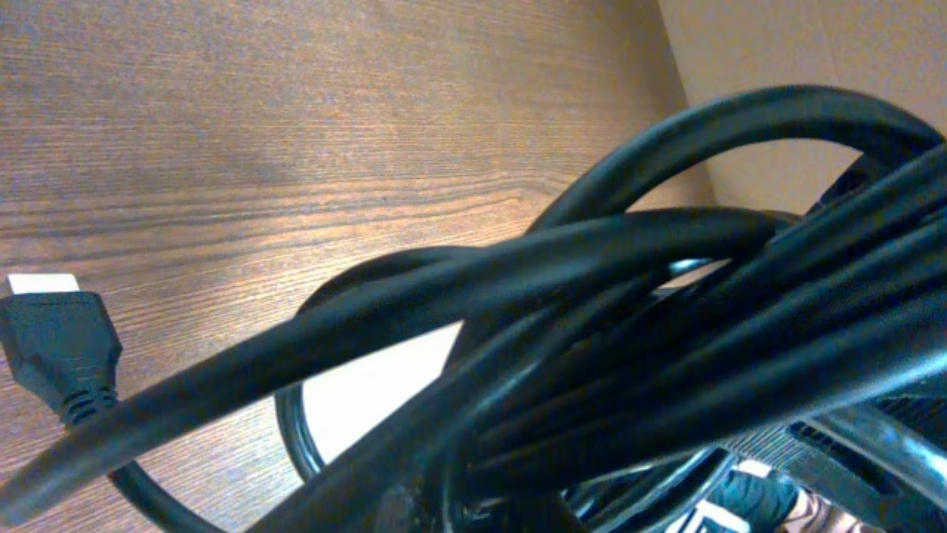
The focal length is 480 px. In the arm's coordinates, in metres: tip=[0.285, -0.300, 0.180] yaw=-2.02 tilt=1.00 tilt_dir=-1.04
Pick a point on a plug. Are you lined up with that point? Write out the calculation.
Plug: at (61, 342)
Where the gripper would land if lowered vertically: (469, 437)
Offset right in the image ≈ -0.066 m
Offset up in the image ≈ 0.022 m
Image right, in the arm's axes = (cos(yaw), sin(yaw)) = (cos(-2.02), sin(-2.02)) = (-0.434, -0.901)
Image up, in the arm's axes = (-sin(yaw), cos(yaw)) = (0.901, -0.434)
Move = offset right × image right + offset up × image up = -0.066 × (-0.434, -0.901) + 0.022 × (0.901, -0.434) = (0.048, 0.050) m
Goal = tip + move = (0.285, -0.300) + (0.048, 0.050) = (0.333, -0.250) m
Length of the move = √(0.048² + 0.050²) = 0.069 m
Lined up (within 0.02 m)? 0.069 ≥ 0.02, so no
